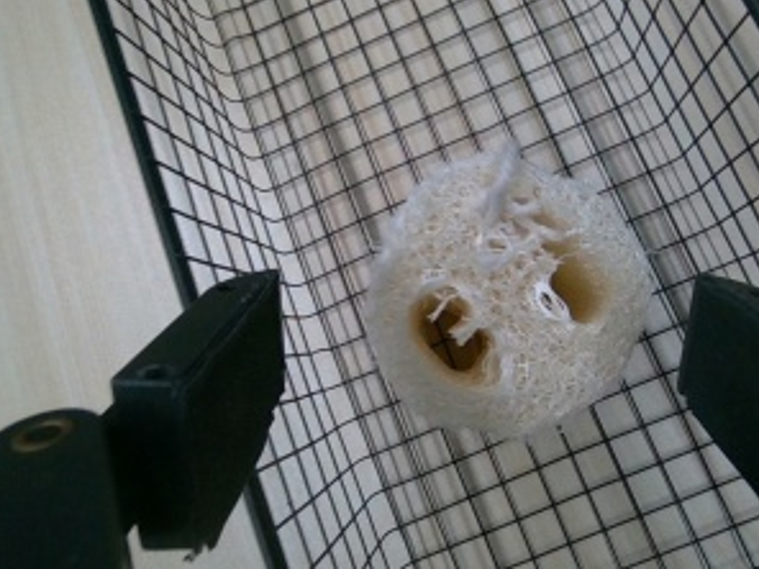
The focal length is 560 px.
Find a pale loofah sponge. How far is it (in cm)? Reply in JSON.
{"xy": [508, 293], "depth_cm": 12.0}
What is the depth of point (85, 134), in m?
0.23
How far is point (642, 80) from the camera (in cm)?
20.2
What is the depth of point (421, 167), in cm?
20.9
